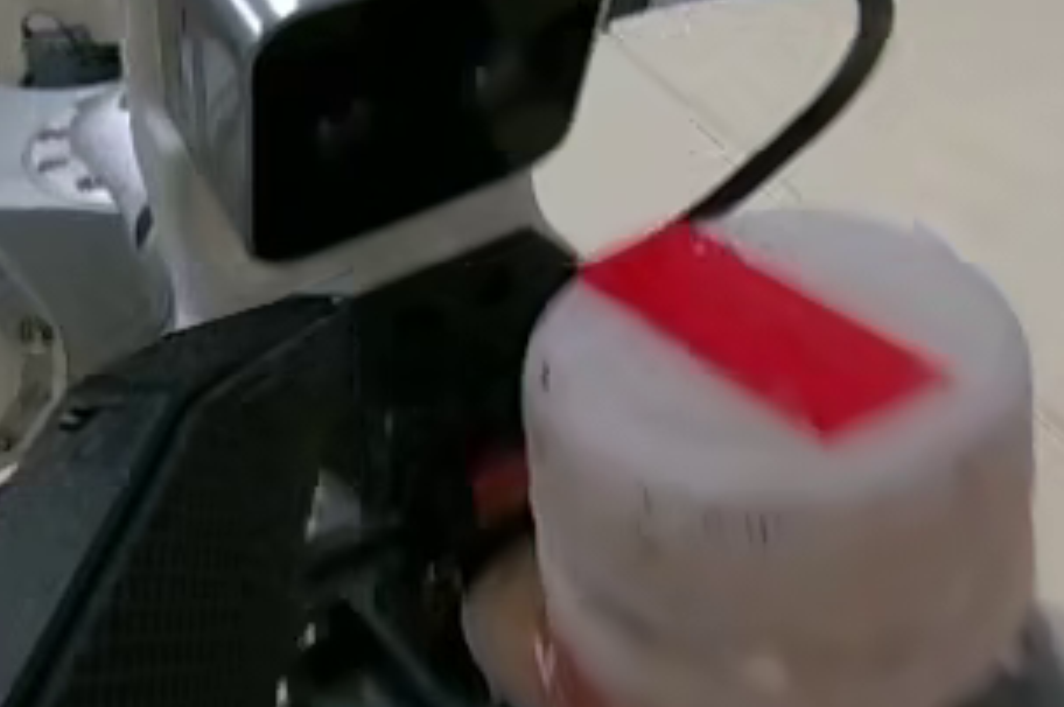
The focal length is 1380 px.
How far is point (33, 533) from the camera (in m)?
0.066
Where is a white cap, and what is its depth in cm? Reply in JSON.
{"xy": [764, 582], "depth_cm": 9.7}
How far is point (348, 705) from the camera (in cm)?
13.9
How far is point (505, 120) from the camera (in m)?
0.153
